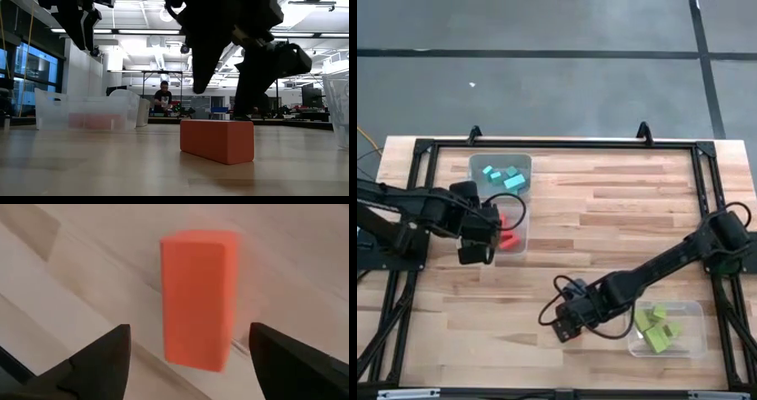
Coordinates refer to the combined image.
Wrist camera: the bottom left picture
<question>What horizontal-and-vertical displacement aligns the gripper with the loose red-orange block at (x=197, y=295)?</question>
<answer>Right 2 mm, then up 11 mm.</answer>
